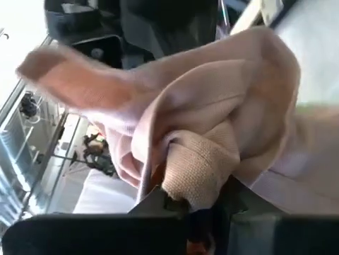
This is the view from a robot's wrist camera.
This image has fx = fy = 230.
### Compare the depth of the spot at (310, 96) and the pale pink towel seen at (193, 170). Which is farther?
spot at (310, 96)

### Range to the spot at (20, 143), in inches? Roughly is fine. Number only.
152

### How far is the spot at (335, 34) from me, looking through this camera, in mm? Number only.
325

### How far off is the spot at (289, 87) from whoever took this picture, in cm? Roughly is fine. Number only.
11

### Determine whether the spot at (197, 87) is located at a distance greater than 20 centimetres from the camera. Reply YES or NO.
NO

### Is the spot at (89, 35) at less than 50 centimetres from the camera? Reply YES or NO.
YES

